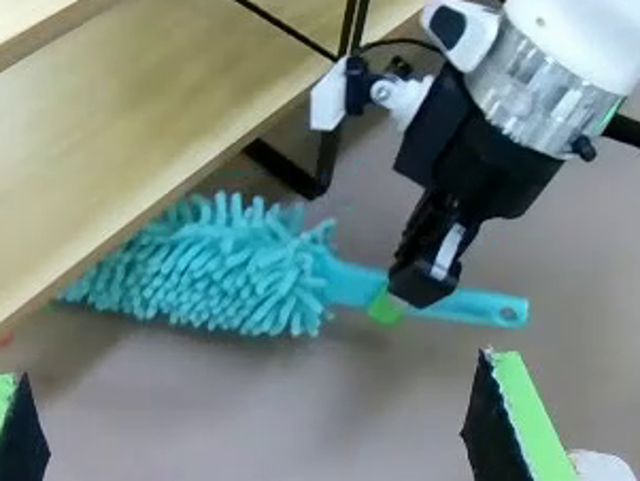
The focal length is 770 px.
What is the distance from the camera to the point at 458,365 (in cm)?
62.0

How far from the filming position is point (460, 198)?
44.3cm

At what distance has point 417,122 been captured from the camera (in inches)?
17.39

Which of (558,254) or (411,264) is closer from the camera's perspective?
(411,264)

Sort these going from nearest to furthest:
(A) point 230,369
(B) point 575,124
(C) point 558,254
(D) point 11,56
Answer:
(D) point 11,56, (B) point 575,124, (A) point 230,369, (C) point 558,254

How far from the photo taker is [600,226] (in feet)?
2.382

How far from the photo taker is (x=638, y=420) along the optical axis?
24.09 inches

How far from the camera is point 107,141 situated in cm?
49.8

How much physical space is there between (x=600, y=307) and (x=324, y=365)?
262mm

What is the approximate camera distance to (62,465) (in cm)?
52.7

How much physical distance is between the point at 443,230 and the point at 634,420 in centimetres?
29.7

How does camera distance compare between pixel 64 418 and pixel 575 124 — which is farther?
pixel 64 418

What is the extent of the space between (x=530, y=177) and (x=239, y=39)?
0.850 feet

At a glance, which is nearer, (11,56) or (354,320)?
(11,56)

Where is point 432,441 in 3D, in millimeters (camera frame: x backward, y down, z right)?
(-580, 155, 88)

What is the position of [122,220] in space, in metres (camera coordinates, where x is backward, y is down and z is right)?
(-0.465, -0.012, -0.122)

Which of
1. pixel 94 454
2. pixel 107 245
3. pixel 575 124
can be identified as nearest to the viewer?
pixel 575 124

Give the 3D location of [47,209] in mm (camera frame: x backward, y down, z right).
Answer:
(-461, -18, -170)

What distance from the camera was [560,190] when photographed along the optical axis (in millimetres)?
745

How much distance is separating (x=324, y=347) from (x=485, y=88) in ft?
0.906

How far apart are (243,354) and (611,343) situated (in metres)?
0.323

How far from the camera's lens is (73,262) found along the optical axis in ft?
1.453

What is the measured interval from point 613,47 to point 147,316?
376 mm
